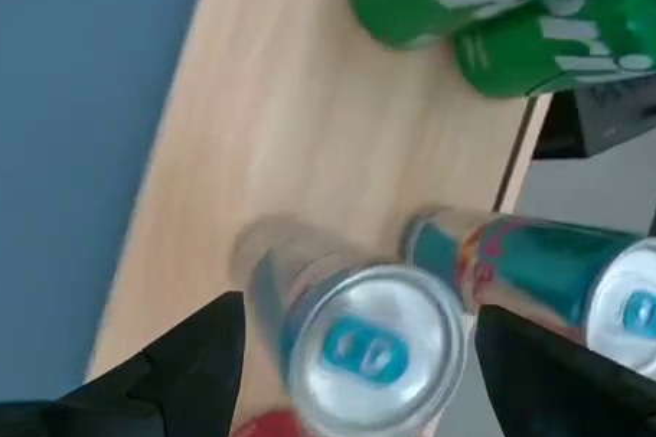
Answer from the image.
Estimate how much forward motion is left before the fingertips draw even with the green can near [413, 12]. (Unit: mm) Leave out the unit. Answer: 123
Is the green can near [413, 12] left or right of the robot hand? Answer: right
